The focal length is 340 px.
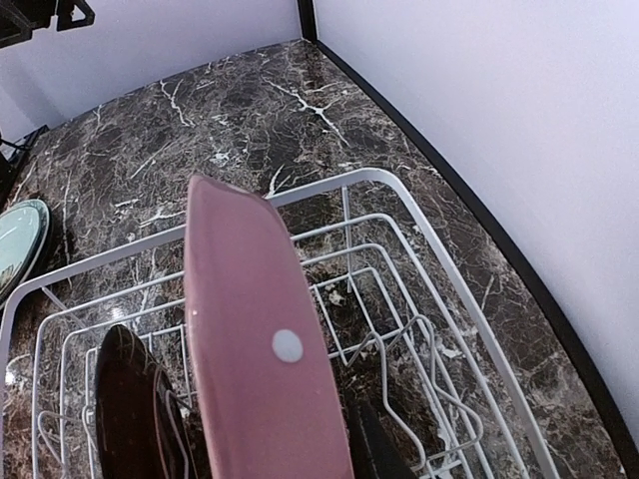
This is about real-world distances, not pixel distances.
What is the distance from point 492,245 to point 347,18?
483 mm

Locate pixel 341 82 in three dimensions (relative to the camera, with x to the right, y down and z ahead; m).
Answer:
(0.054, -0.268, 0.536)

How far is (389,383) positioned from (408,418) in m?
0.03

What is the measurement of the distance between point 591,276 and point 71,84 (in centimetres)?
99.2

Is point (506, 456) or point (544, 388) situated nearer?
point (506, 456)

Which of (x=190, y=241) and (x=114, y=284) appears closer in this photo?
(x=190, y=241)

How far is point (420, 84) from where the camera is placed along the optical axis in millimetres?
407

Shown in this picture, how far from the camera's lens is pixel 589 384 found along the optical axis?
0.22 metres

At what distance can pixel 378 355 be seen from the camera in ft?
0.85

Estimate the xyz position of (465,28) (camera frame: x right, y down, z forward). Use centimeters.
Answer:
(15.9, -21.7, 27.9)

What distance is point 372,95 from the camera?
527mm

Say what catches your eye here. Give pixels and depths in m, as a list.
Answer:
- pink dotted plate (261, 349): 0.060 m

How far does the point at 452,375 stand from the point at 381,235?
15.1cm

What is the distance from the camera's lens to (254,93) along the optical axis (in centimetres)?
55.1

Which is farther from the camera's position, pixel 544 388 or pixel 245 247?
pixel 544 388

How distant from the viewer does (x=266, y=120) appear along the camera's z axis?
486 millimetres

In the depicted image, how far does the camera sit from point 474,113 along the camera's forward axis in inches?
12.73

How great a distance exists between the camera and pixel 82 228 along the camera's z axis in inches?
15.70
